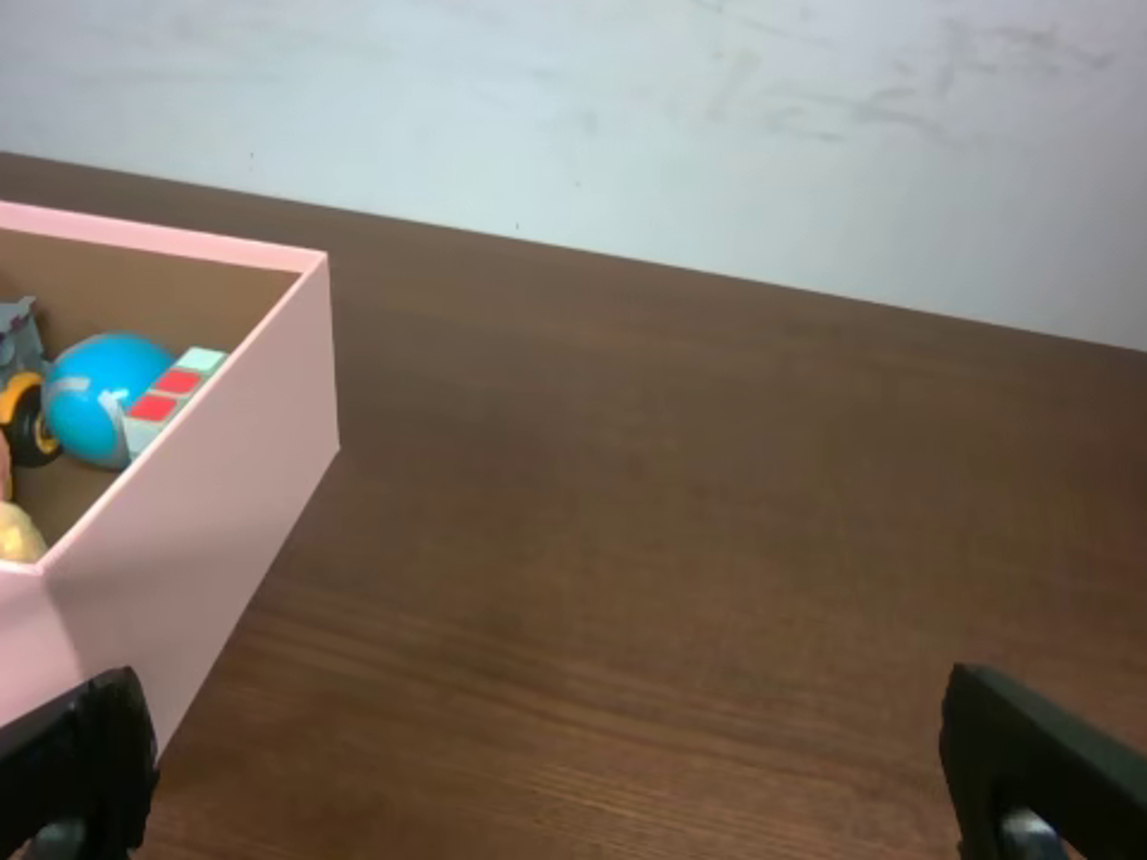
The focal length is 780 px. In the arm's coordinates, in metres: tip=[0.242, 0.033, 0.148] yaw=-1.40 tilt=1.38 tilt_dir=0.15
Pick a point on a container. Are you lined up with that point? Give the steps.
Container: at (199, 490)
Going straight down, the gripper lands: below the picture
Gap right in the picture ≈ -0.098 m
Gap up in the picture ≈ 0.132 m
Picture right, in the arm's axes = (cos(yaw), sin(yaw)) = (cos(-1.40), sin(-1.40)) = (0.170, -0.985)
Picture up, in the arm's axes = (-sin(yaw), cos(yaw)) = (0.985, 0.170)
Move = gap right × picture right + gap up × picture up = -0.098 × (0.170, -0.985) + 0.132 × (0.985, 0.170) = (0.113, 0.119) m
Goal = tip + move = (0.242, 0.033) + (0.113, 0.119) = (0.355, 0.152) m
Distance to move = √(0.113² + 0.119²) = 0.164 m
Lined up (within 0.02 m)? 0.164 ≥ 0.02, so no
